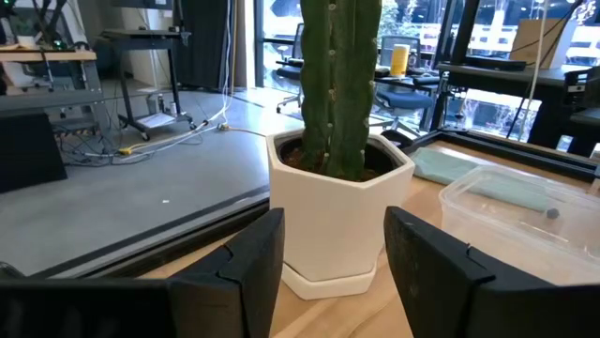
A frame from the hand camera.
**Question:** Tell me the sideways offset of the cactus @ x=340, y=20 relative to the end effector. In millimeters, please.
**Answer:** right 17 mm

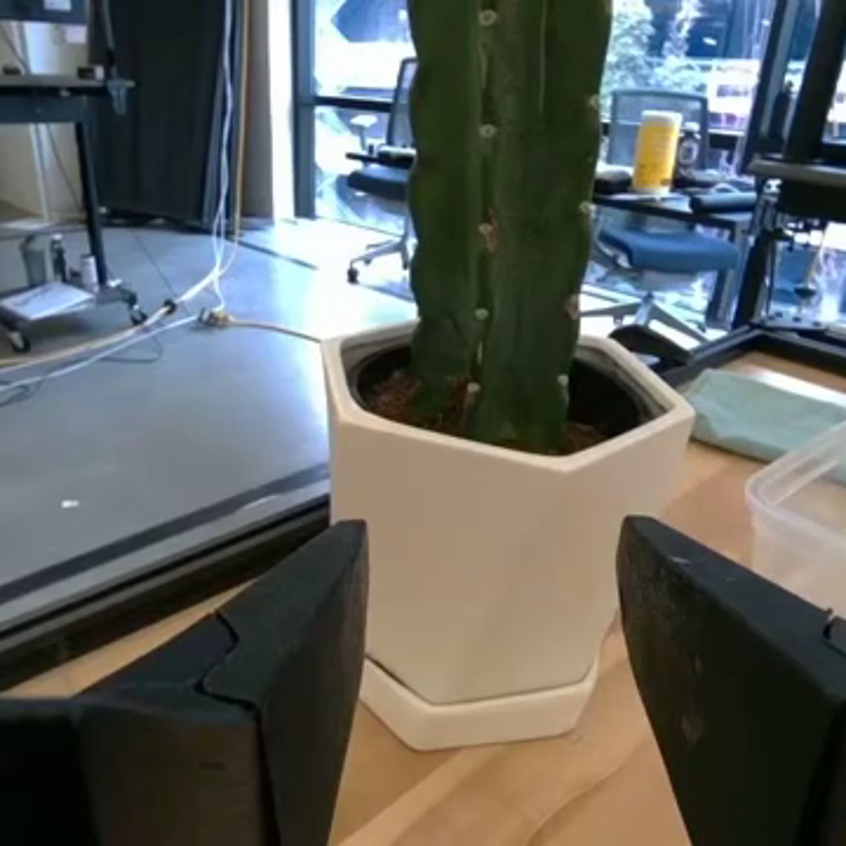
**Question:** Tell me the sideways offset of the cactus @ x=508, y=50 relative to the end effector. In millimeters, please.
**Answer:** right 17 mm

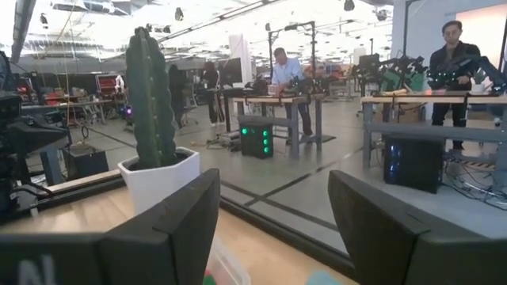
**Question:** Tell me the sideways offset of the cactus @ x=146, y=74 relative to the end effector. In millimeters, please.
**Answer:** left 180 mm

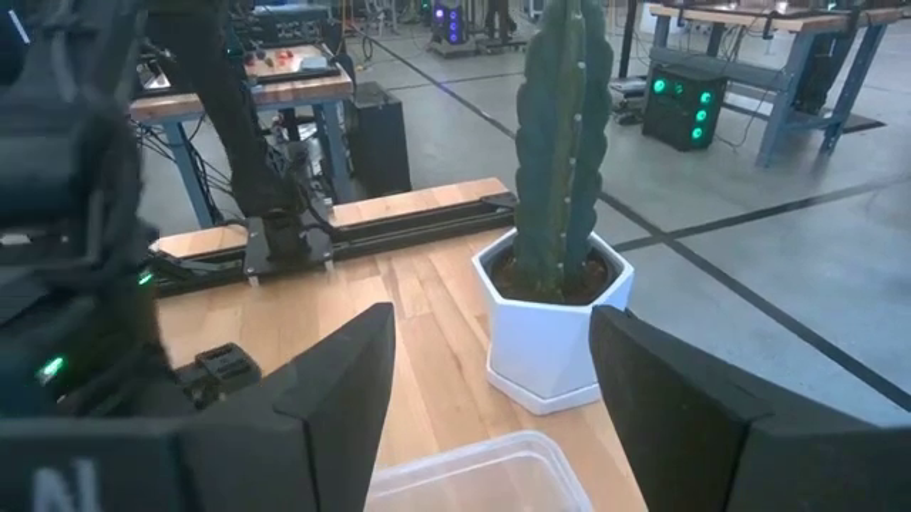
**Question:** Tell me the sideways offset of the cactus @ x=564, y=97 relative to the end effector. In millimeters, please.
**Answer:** right 66 mm

